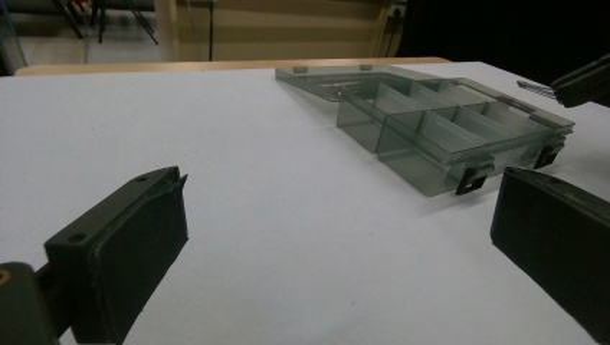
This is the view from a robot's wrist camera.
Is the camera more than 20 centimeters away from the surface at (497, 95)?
yep
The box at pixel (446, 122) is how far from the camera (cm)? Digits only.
26.5
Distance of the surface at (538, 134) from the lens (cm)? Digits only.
26.6
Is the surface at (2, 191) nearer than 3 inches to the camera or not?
nope
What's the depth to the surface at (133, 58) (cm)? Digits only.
230.9
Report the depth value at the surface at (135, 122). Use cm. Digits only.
27.1
